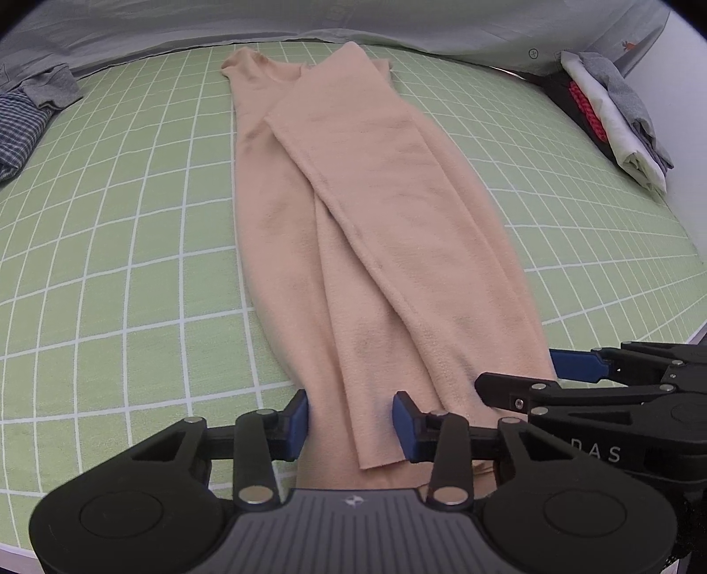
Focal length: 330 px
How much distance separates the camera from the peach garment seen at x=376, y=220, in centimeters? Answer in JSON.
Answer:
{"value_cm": 19.7}
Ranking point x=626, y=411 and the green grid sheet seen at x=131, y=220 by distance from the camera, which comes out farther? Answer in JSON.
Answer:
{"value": "green grid sheet seen at x=131, y=220"}
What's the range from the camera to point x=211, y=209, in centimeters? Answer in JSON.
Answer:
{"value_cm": 20.9}
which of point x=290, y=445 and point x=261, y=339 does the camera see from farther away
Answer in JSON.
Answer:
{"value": "point x=261, y=339"}
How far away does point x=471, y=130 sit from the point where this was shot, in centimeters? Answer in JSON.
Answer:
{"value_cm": 33.5}
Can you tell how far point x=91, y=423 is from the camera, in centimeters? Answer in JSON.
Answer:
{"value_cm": 13.4}
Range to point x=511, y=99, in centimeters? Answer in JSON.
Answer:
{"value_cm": 44.8}
